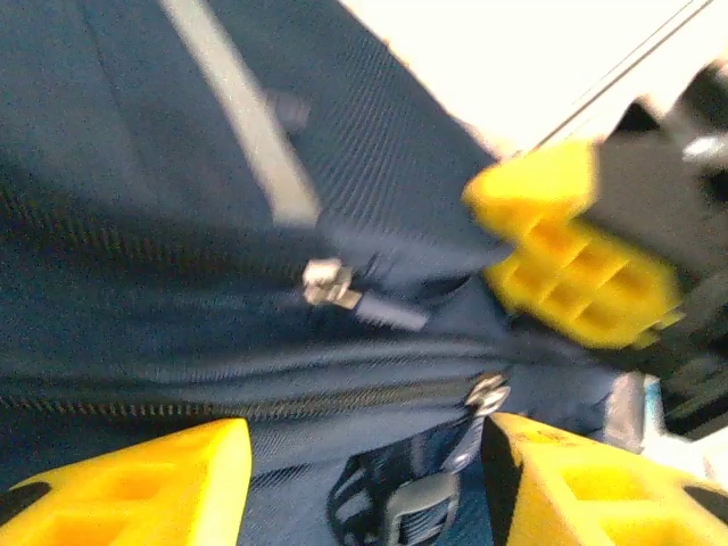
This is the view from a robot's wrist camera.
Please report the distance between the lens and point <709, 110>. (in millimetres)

164 millimetres.

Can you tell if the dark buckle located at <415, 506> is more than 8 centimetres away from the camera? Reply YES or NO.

YES.

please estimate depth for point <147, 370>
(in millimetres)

83 millimetres.

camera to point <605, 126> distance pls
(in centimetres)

66.6 centimetres.

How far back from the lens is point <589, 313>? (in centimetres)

13.7 centimetres.

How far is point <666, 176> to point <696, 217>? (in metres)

0.016 metres.

